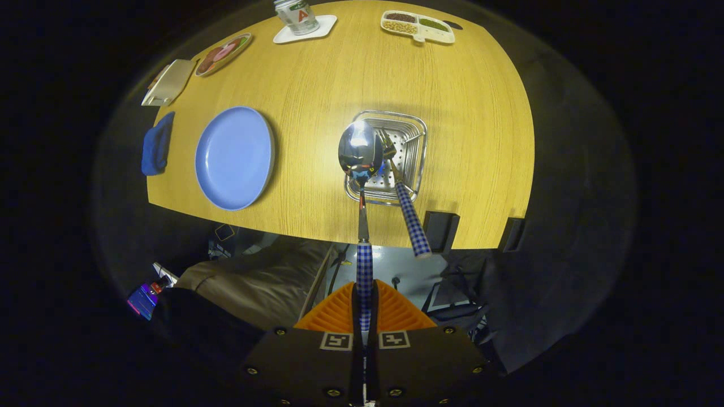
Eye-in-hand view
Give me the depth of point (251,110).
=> 22.2 centimetres
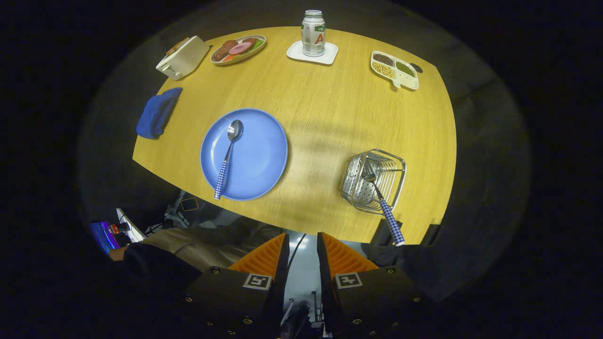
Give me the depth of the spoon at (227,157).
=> 29.9 centimetres
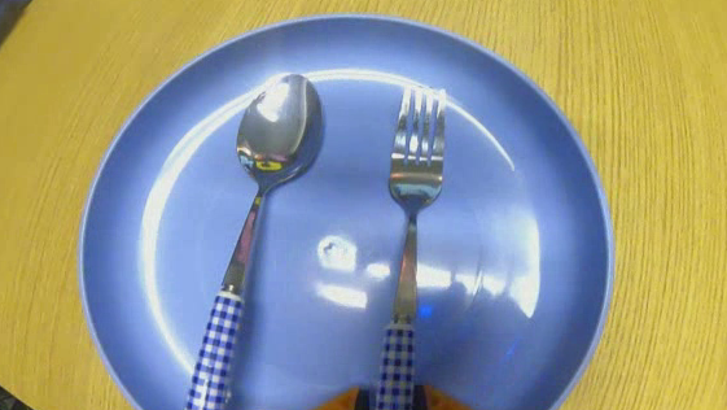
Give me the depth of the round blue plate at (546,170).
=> 15.1 centimetres
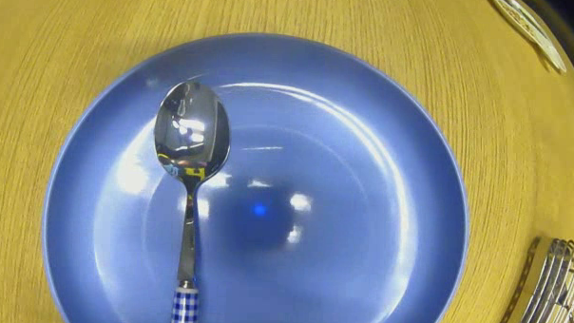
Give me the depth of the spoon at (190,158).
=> 13.5 centimetres
